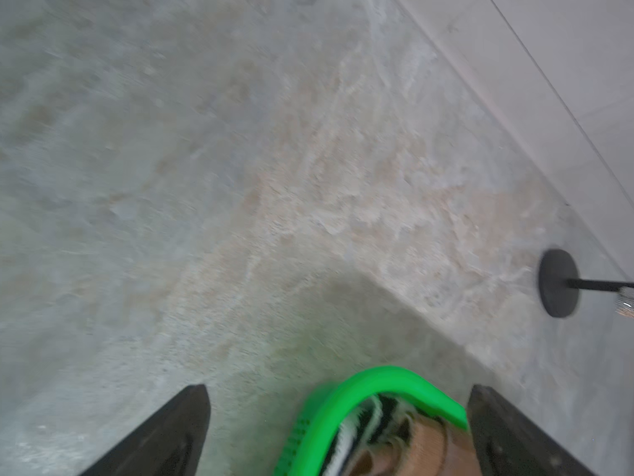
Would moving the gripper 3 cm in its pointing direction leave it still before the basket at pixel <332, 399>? yes
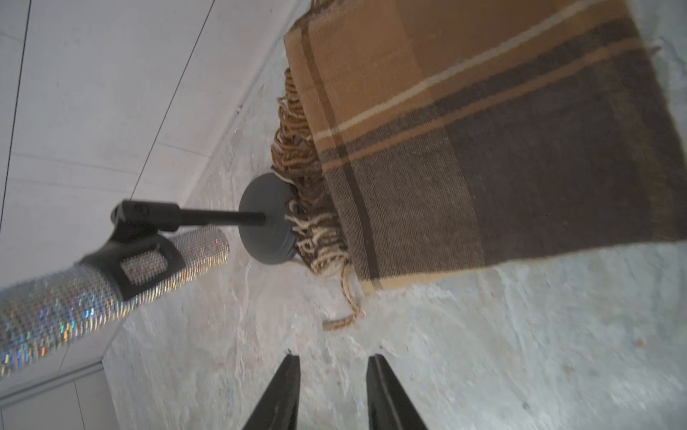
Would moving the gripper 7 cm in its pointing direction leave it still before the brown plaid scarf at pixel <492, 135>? yes
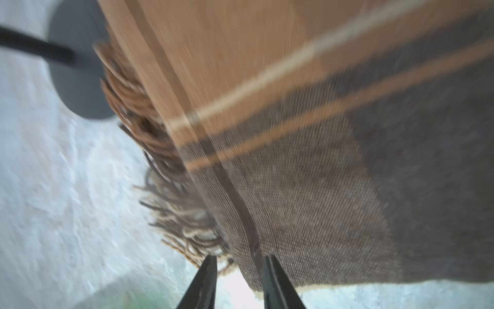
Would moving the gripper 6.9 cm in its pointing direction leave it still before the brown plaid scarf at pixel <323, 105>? no
